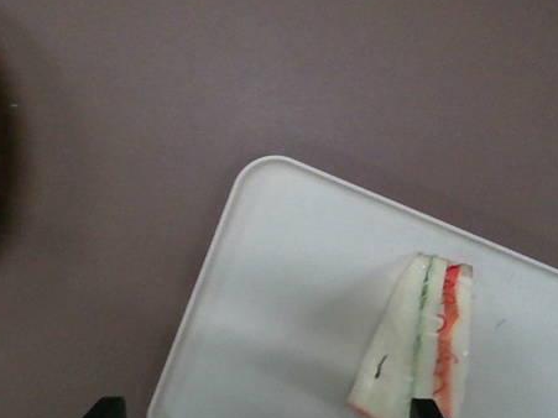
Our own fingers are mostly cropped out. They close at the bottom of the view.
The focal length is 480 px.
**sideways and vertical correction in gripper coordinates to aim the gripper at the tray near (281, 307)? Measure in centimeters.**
Left: 0.8 centimeters; down: 3.0 centimeters.

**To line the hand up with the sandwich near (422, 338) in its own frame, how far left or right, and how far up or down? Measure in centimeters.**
Right: 10.6 centimeters; down: 5.4 centimeters.

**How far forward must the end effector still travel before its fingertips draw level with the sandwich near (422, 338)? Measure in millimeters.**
216 millimeters.

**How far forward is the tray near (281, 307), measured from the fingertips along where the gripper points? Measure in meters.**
0.223 meters.

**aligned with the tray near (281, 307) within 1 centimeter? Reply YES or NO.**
NO.

